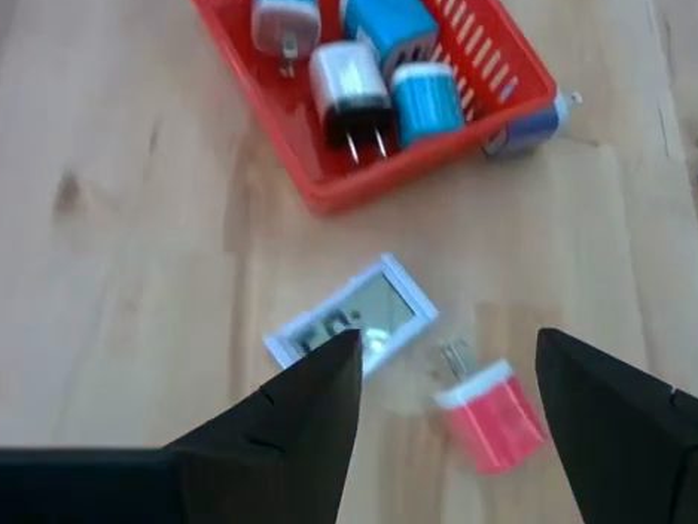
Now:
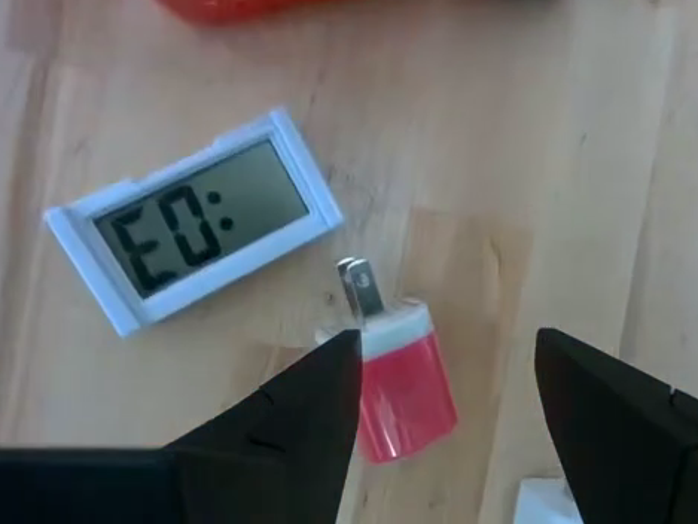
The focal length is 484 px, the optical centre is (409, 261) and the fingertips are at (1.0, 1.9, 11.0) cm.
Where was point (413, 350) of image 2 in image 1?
[498, 391]
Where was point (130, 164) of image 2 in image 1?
[301, 304]
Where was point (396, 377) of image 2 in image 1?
[489, 410]
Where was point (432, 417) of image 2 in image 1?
[521, 438]
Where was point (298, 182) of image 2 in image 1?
[405, 296]
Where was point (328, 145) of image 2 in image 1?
[416, 271]
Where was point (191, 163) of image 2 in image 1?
[338, 295]
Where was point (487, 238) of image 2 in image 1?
[532, 315]
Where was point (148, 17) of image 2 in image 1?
[295, 219]
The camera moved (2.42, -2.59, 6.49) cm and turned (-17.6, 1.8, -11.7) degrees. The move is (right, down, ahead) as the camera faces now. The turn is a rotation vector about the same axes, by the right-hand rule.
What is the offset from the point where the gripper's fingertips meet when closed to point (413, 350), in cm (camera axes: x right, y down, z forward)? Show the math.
Match in image 1: (498, 391)
Lens distortion: small
With the camera's turn undone = (498, 391) rotated by (17.6, -1.8, 11.7) degrees = (467, 253)
Shift in y = 253 - 350 = -97 px
Pixels from centre = 253 - 261 = -8 px
Depth = (focal length * move down - pixels from centre * move ahead) / shift = (484 * (-2.59) - (-8) * 6.49) / (-97) = (-1253.56 - (-51.92)) / (-97) = -1201.64 / (-97) = 12.4 cm
Right of the camera = (x - centre x) * depth / focal length = (413 - 409) * 12.4 / 484 = 0.1 cm
Down from the camera = (y - centre y) * depth / focal length = (350 - 261) * 12.4 / 484 = 2.3 cm
Offset = (right, down, depth) - fingertips = (0.1, 2.3, 12.4) - (1.0, 1.9, 11.0) = (-0.9, 0.4, 1.4) cm
Between the fingers? maybe
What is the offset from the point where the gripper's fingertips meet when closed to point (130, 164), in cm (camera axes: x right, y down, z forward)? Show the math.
Match in image 1: (301, 304)
Lens distortion: small
With the camera's turn undone = (301, 304) rotated by (17.6, -1.8, 11.7) degrees = (291, 129)
Shift in x = 291 - 130 = 161 px
Pixels from centre = 291 - 409 = -118 px
Depth = (focal length * move right - pixels from centre * move ahead) / shift = (484 * 2.42 - (-118) * 6.49) / 161 = (1171.28 - (-765.82)) / 161 = 1937.1 / 161 = 12.0 cm
Right of the camera = (x - centre x) * depth / focal length = (130 - 409) * 12.0 / 484 = -6.9 cm
Down from the camera = (y - centre y) * depth / focal length = (164 - 261) * 12.0 / 484 = -2.4 cm
Offset = (right, down, depth) - fingertips = (-6.9, -2.4, 12.0) - (1.0, 1.9, 11.0) = (-7.9, -4.3, 1.0) cm
Between the fingers? no
